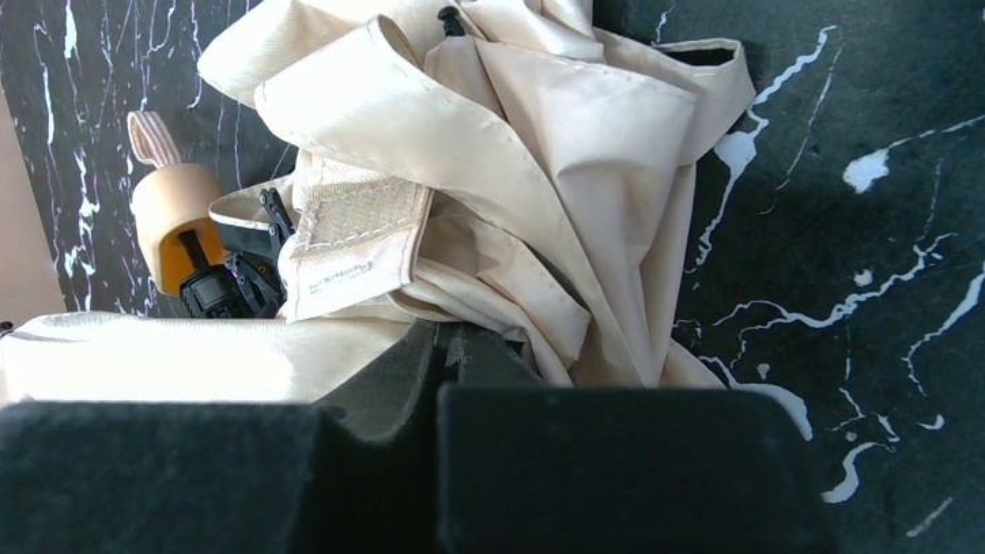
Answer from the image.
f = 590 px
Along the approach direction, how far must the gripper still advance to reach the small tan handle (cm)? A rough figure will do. 10 cm
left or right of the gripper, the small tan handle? left
